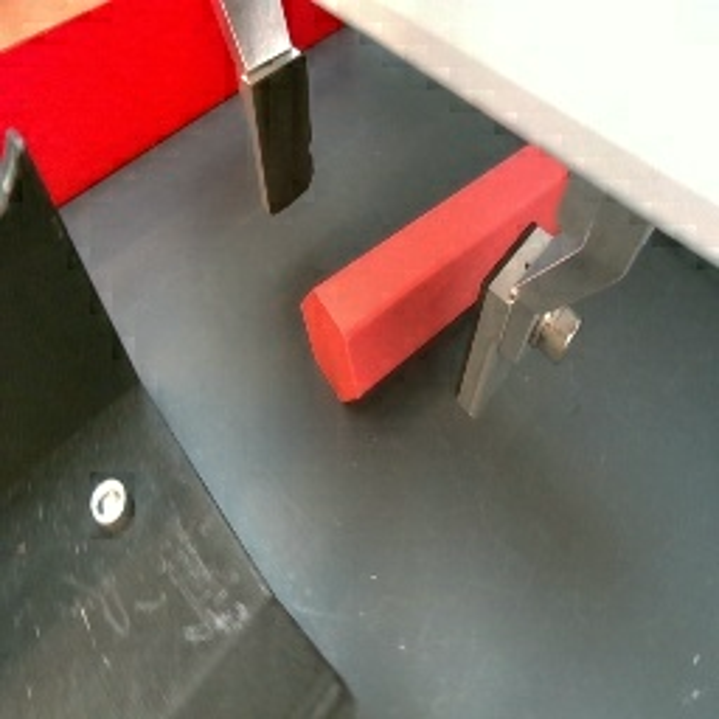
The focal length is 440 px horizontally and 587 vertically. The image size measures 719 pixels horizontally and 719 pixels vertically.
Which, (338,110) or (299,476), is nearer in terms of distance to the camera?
(299,476)

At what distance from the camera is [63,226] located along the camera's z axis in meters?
0.103

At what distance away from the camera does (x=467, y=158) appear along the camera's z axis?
8.40 inches

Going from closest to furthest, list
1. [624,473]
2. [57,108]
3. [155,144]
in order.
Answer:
[624,473], [57,108], [155,144]

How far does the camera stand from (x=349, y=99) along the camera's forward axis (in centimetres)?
22.9

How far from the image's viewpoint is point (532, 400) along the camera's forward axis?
158 mm

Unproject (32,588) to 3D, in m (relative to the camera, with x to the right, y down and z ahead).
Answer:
(-0.086, 0.046, 0.116)

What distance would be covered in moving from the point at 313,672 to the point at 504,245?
122 millimetres

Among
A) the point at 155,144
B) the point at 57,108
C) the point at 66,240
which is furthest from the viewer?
the point at 155,144

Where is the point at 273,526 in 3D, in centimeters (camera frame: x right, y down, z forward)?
(-2.4, 3.8, 13.4)

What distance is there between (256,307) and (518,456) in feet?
0.338

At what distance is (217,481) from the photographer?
0.139 metres

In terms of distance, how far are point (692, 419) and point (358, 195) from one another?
147 millimetres

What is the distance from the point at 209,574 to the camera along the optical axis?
120 mm

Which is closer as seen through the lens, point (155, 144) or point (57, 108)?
point (57, 108)

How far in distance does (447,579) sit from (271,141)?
4.90 inches

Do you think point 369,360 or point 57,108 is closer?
point 369,360

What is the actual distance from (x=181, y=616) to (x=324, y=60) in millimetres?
220

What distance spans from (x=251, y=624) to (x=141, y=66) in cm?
17.3

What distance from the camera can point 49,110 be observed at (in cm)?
16.6

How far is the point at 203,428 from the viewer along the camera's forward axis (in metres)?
0.146

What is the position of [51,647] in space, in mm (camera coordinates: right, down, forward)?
(-76, 55, 111)

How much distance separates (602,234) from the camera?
84mm
